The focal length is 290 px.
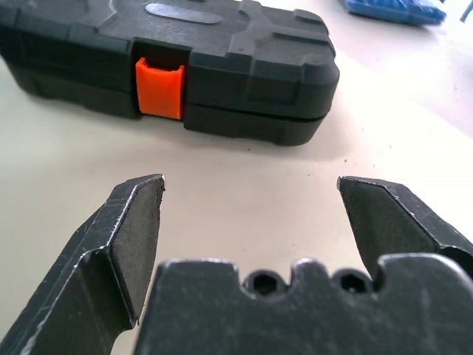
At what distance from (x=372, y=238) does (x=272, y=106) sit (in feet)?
0.401

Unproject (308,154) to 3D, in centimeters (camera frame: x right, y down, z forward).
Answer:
(5.4, -1.5, 21.6)

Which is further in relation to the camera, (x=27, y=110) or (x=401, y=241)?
(x=27, y=110)

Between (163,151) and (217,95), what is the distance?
0.168 ft

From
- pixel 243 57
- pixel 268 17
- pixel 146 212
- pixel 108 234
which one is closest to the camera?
pixel 108 234

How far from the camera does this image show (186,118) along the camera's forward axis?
0.659 ft

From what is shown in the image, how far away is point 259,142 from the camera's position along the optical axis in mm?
215

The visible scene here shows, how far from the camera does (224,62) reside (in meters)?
0.175

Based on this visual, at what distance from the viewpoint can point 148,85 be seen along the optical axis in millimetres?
183

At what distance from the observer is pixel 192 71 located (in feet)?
0.577

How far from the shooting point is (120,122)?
20.9 centimetres

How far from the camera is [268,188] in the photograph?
0.186 meters

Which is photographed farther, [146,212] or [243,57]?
[243,57]

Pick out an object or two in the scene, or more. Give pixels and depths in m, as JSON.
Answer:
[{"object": "closed case", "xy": [222, 52], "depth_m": 0.177}]

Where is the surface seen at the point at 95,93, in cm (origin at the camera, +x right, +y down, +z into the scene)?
(-9.3, -5.4, 19.4)

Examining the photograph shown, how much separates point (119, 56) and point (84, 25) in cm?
2.9

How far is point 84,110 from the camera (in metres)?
0.212

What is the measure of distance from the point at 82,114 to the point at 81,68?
0.124 feet
